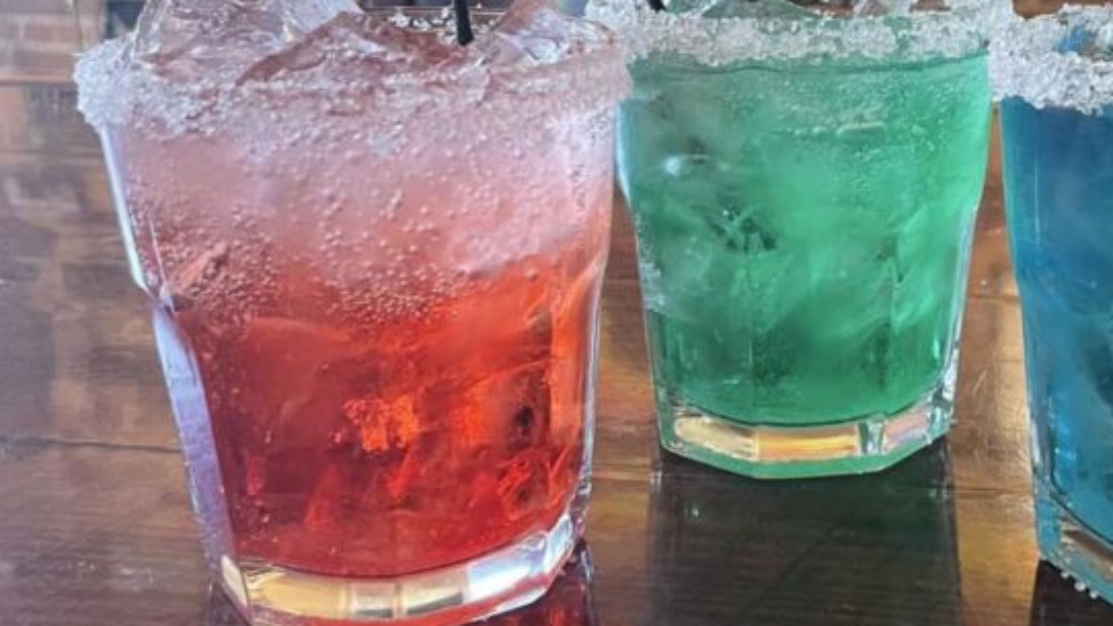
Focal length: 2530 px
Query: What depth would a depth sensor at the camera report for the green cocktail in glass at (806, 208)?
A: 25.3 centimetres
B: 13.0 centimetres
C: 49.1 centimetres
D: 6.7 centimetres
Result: C
